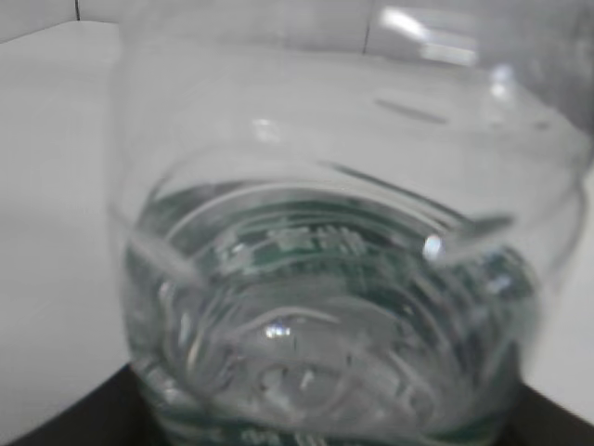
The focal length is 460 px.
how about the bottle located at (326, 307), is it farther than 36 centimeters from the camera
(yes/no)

no

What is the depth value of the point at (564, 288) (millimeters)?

It's about 230 millimeters away.

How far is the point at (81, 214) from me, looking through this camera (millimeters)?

I'd say 226 millimeters.

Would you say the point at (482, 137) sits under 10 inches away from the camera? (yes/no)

no

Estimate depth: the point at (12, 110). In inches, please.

Close to 13 inches.

